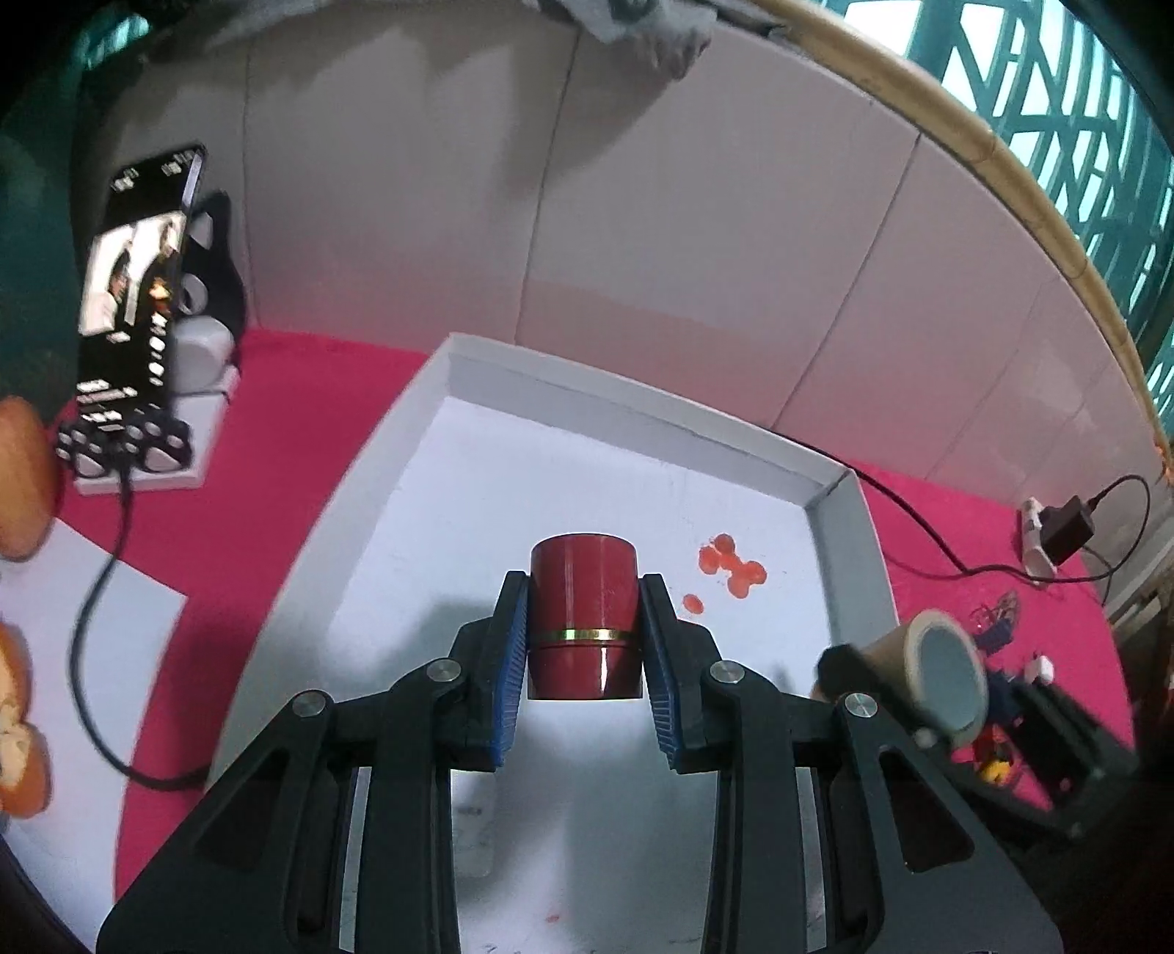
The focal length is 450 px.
Would you mind estimating how wide the dark red cylindrical container located at x=585, y=647 is? Use a full sentence. The true width of the dark red cylindrical container located at x=585, y=647 is 1.0 inches.
Which is nearest the camera out of the dark red cylindrical container located at x=585, y=647 and the shallow white rectangular tray located at x=503, y=448? Use a full sentence. Of the two, the dark red cylindrical container located at x=585, y=647 and the shallow white rectangular tray located at x=503, y=448, the one nearest the camera is the dark red cylindrical container.
